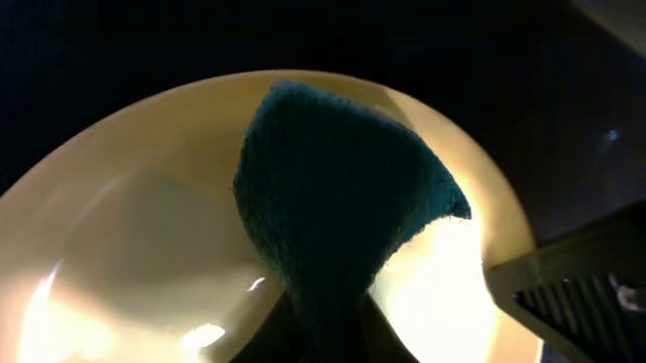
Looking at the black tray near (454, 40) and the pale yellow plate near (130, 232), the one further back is the black tray.
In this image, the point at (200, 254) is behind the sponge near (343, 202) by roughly 2.5 cm.
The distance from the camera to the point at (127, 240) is 10.0 cm.
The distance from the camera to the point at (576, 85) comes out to 14.1 cm.
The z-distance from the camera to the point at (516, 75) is 13.2 cm.
